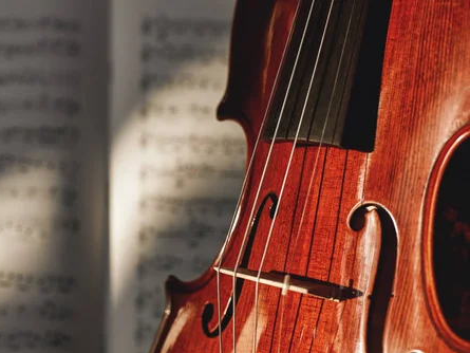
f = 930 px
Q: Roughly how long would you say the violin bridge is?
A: 43mm
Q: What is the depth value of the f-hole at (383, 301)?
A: 257mm
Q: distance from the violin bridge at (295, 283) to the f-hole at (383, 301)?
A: 27mm
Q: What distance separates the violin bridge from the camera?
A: 271mm
